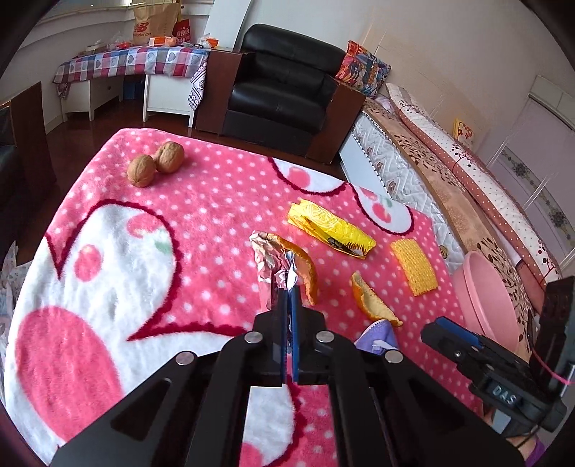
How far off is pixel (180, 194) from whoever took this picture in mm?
203 mm
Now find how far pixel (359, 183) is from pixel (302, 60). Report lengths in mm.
1045 mm
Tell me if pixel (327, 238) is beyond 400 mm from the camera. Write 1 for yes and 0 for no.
0
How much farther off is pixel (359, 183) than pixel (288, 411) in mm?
959 mm
